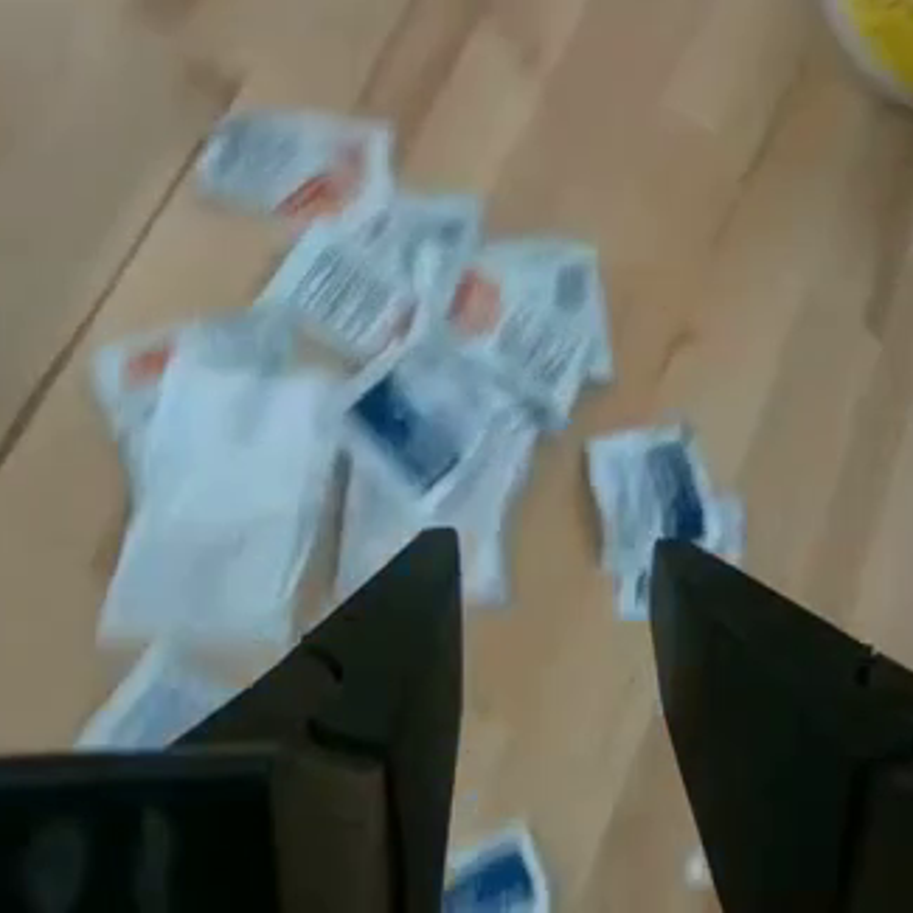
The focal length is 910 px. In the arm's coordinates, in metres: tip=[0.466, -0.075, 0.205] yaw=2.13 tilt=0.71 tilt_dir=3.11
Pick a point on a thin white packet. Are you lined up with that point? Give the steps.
Thin white packet: at (161, 700)
Going straight down, the gripper lands at: (254, 605)
Gap right in the image ≈ -0.025 m
Gap up in the image ≈ -0.028 m
Image right, in the arm's axes = (cos(yaw), sin(yaw)) = (cos(2.13), sin(2.13)) = (-0.531, 0.848)
Image up, in the arm's axes = (-sin(yaw), cos(yaw)) = (-0.848, -0.531)
Move = gap right × image right + gap up × image up = -0.025 × (-0.531, 0.848) + (-0.028) × (-0.848, -0.531) = (0.037, -0.006) m
New position = tip + move = (0.466, -0.075) + (0.037, -0.006) = (0.503, -0.081) m
Length of the move = √(0.037² + (-0.006)²) = 0.037 m
Lined up (within 0.02 m)? 0.037 ≥ 0.02, so no
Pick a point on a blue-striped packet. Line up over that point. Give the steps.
Blue-striped packet: at (498, 875)
Going straight down, the gripper lands at: (254, 605)
Gap right in the image ≈ 0.084 m
Gap up in the image ≈ -0.086 m
Image right, in the arm's axes = (cos(yaw), sin(yaw)) = (cos(2.13), sin(2.13)) = (-0.531, 0.848)
Image up, in the arm's axes = (-sin(yaw), cos(yaw)) = (-0.848, -0.531)
Move = gap right × image right + gap up × image up = 0.084 × (-0.531, 0.848) + (-0.086) × (-0.848, -0.531) = (0.028, 0.117) m
New position = tip + move = (0.466, -0.075) + (0.028, 0.117) = (0.494, 0.042) m
Length of the move = √(0.028² + 0.117²) = 0.120 m
Lined up before moving (within 0.02 m)? 0.120 ≥ 0.02, so no
